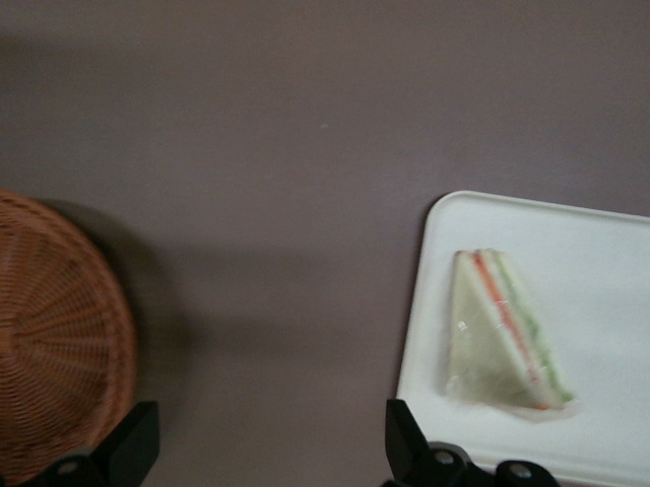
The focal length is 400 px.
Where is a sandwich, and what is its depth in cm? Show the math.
Location: (502, 334)
Endpoints: (509, 406), (516, 275)
Size in pixels = sqrt((516 - 509)**2 + (406 - 275)**2) = 131 px
Real size ~ 12.8 cm
Depth = focal length * real size / size in pixels = 400 * 12.8 / 131 = 39.1 cm
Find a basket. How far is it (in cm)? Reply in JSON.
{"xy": [56, 334], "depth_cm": 37.2}
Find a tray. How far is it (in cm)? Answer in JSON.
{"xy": [599, 244], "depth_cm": 38.1}
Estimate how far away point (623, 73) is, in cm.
37.2
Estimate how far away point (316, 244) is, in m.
0.39
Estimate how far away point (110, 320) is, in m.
0.34
